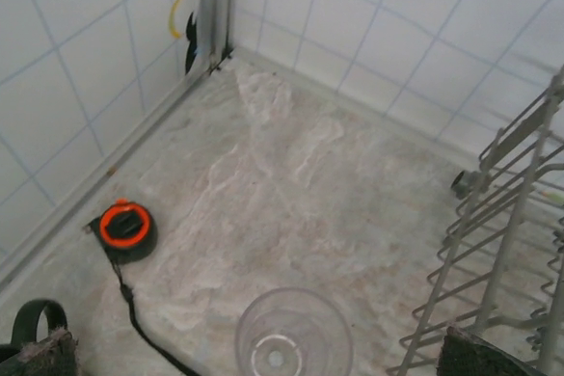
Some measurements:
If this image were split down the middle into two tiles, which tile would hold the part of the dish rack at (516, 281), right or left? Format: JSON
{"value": "right"}

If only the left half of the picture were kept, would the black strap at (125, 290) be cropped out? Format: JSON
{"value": "no"}

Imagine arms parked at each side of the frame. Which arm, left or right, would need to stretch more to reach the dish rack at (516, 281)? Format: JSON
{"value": "left"}

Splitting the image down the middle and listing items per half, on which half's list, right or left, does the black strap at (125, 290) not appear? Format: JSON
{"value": "right"}

